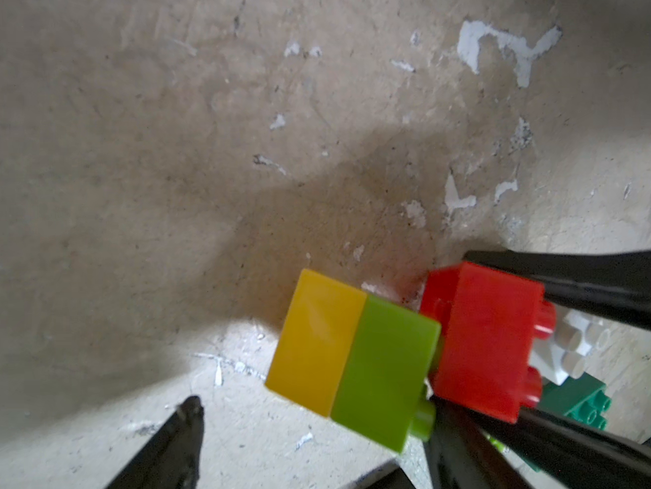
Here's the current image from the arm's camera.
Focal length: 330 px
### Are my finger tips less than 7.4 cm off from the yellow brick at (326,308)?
Yes

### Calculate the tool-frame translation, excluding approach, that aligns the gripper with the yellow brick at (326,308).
0.1 cm to the right, then 3.0 cm up

